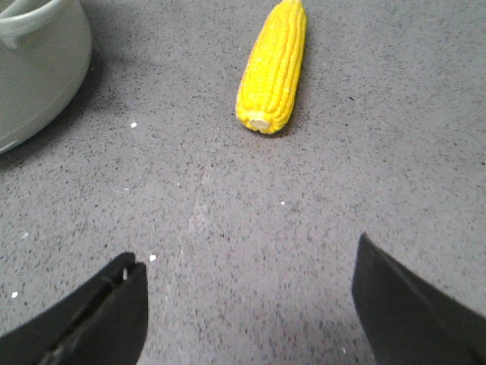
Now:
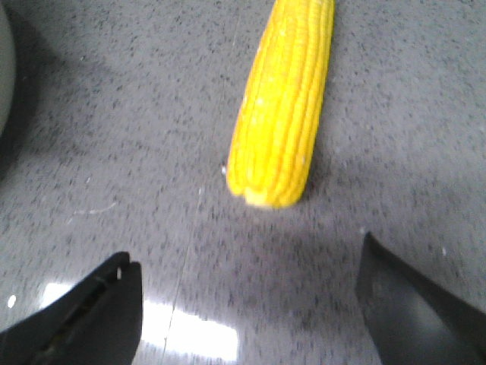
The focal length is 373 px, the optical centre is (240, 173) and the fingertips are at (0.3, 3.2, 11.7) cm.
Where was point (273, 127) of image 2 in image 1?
[267, 70]
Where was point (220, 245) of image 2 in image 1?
[230, 161]
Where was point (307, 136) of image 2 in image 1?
[290, 78]
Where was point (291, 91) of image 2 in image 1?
[279, 52]
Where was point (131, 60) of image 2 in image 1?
[168, 58]
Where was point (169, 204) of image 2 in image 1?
[193, 138]
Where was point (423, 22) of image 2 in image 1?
[368, 36]
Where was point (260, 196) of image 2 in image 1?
[259, 113]
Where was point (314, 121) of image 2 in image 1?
[295, 74]
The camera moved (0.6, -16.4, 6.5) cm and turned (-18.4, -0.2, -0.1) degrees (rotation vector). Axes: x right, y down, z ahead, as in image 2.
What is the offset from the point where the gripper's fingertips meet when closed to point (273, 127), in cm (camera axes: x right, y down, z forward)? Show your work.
Same point in image 1: (267, 70)
Lens distortion: small
Corrected for the turn = (267, 70) rotated by (18.4, 0.2, 0.1) degrees = (273, -77)
Disparity in y = -77 - 127 = -204 px
Pixels from centre = -77 - 173 = -250 px
Depth = (focal length * move down - pixels from centre * move ahead) / disparity = (373 * (-16.4) - (-250) * 6.5) / (-204) = (-6117.2 - (-1625)) / (-204) = -4492.2 / (-204) = 22.0 cm
Right of the camera = (x - centre x) * depth / focal length = (273 - 240) * 22.0 / 373 = 1.9 cm
Down from the camera = (y - centre y) * depth / focal length = (127 - 173) * 22.0 / 373 = -2.7 cm
From the fingertips = (right, down, depth) - fingertips = (1.9, -2.7, 22.0) - (0.3, 3.2, 11.7) = (1.6, -5.9, 10.3) cm
Between the fingers? no
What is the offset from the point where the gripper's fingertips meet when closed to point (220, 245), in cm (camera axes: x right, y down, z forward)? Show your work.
Same point in image 1: (230, 161)
Lens distortion: small
Corrected for the turn = (230, 161) rotated by (18.4, 0.2, 0.1) degrees = (231, 35)
Disparity in y = 35 - 245 = -210 px
Pixels from centre = 35 - 173 = -138 px
Depth = (focal length * move down - pixels from centre * move ahead) / disparity = (373 * (-16.4) - (-138) * 6.5) / (-210) = (-6117.2 - (-897)) / (-210) = -5220.2 / (-210) = 24.9 cm
Right of the camera = (x - centre x) * depth / focal length = (220 - 240) * 24.9 / 373 = -1.3 cm
Down from the camera = (y - centre y) * depth / focal length = (245 - 173) * 24.9 / 373 = 4.8 cm
From the fingertips = (right, down, depth) - fingertips = (-1.3, 4.8, 24.9) - (0.3, 3.2, 11.7) = (-1.6, 1.6, 13.2) cm
Between the fingers? no
